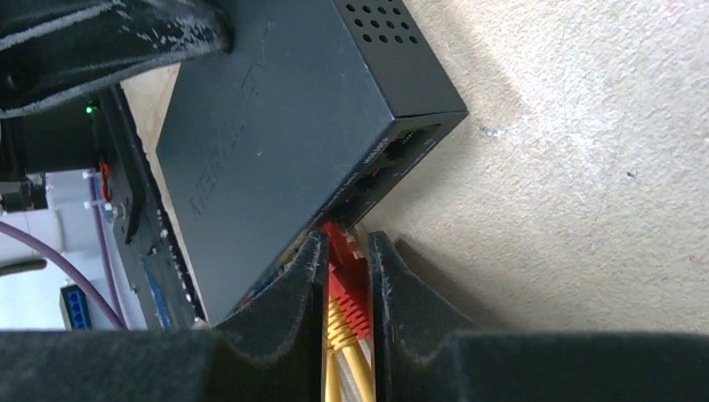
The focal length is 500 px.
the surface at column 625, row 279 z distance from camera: 9.8 cm.
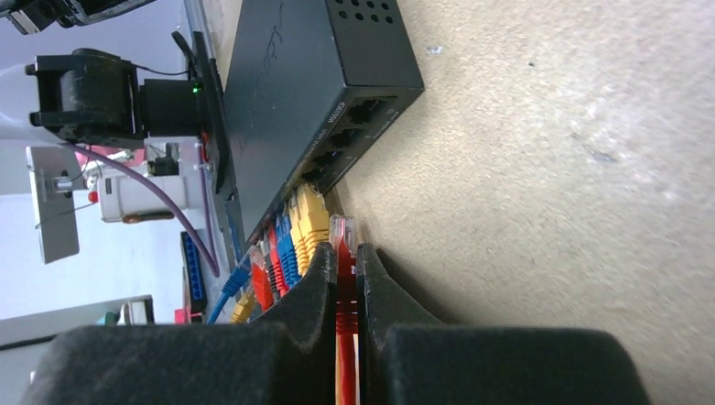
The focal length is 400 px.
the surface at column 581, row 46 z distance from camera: 7.2 cm.
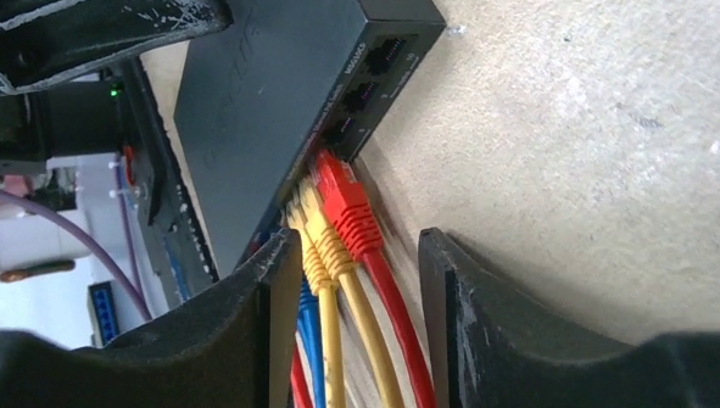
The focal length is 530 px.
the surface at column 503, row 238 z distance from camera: 13.1 cm.
